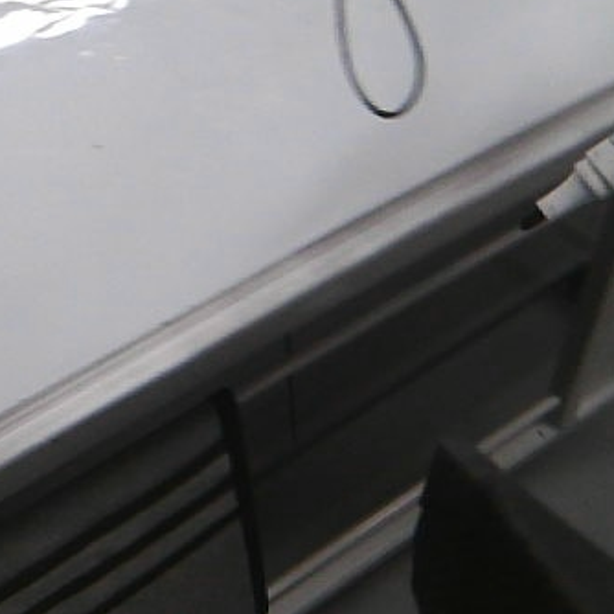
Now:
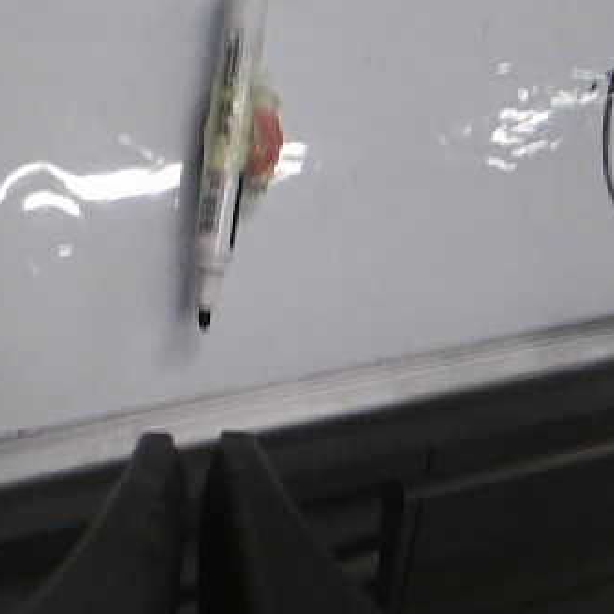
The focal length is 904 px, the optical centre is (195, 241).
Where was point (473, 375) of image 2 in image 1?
[258, 307]
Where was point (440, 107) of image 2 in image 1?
[164, 49]
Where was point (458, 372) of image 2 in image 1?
[243, 307]
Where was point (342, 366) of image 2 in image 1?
[129, 337]
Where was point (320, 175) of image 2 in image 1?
[56, 156]
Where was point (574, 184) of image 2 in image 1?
[318, 90]
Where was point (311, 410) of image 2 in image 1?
[107, 390]
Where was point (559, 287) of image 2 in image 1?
[324, 196]
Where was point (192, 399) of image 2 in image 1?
out of view
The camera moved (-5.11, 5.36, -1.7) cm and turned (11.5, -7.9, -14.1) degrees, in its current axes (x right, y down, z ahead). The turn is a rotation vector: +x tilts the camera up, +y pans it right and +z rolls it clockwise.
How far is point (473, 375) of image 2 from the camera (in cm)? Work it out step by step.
In image 1: (258, 307)
Lens distortion: small
Corrected for the turn = (258, 307) rotated by (-11.5, 7.9, 14.1) degrees = (347, 526)
Shift in y = 526 - 375 = 151 px
Pixels from centre = 526 - 241 = 285 px
Depth = (focal length * move down - pixels from centre * move ahead) / shift = (904 * 5.36 - 285 * (-1.7)) / 151 = (4845.44 - (-484.5)) / 151 = 5329.94 / 151 = 35.3 cm
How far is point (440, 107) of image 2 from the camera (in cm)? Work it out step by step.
In image 1: (164, 49)
Lens distortion: small
Corrected for the turn = (164, 49) rotated by (-11.5, 7.9, 14.1) degrees = (313, 245)
Shift in y = 245 - 107 = 138 px
Pixels from centre = 245 - 241 = 4 px
Depth = (focal length * move down - pixels from centre * move ahead) / shift = (904 * 5.36 - 4 * (-1.7)) / 138 = (4845.44 - (-6.8)) / 138 = 4852.24 / 138 = 35.2 cm
